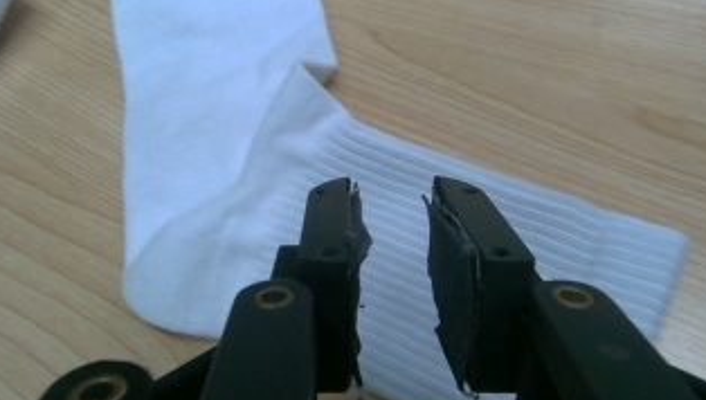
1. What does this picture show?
It shows an open black gripper over a white ribbed sock lying on a light wooden surface.
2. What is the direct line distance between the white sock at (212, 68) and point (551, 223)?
13.0 cm
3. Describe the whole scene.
A white sock with a ribbed cuff lies bent on a light wood-grain surface. The two black jaws of a gripper reach in from the bottom of the view and are open above the ribbed part of the sock. A small bit of something pale shows at the top left corner.
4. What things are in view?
A white sock, a wooden surface and black gripper jaws.
